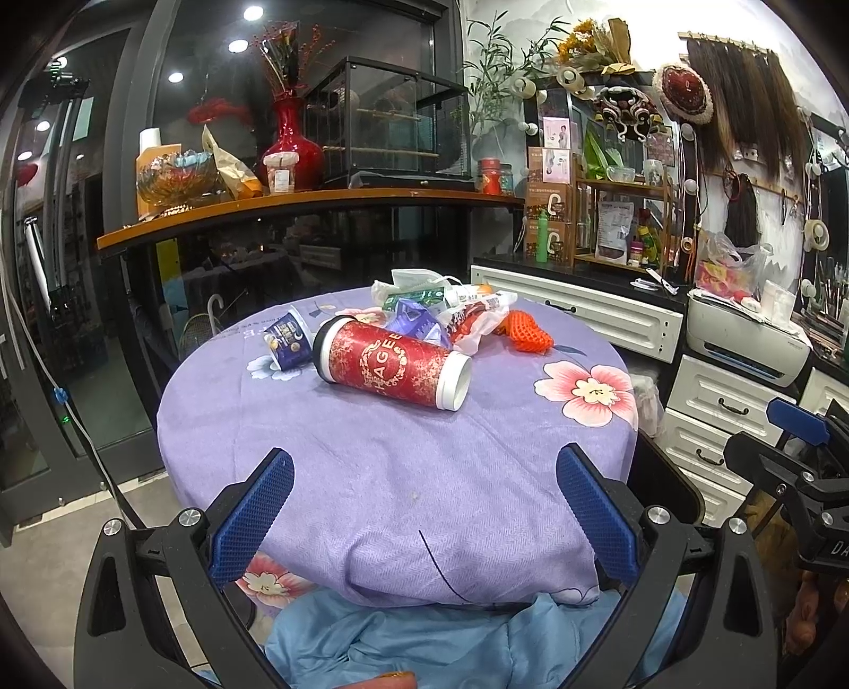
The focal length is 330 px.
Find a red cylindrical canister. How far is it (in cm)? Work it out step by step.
Pixel: (390, 365)
Edge pixels: (383, 396), (399, 333)
Span in pixels = sqrt((399 - 383)**2 + (396 - 333)**2) = 65 px
Physical span ~ 7.1 cm
Depth = focal length * physical span / span in pixels = 330 * 7.1 / 65 = 36.0 cm
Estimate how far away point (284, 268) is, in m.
1.89
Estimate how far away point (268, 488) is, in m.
0.09
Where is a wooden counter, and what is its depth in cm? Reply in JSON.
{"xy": [297, 203], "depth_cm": 72.6}
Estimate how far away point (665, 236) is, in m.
0.77
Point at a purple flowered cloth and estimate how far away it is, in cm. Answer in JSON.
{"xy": [372, 476], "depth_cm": 26.4}
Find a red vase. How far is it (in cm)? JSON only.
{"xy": [292, 143], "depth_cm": 87.7}
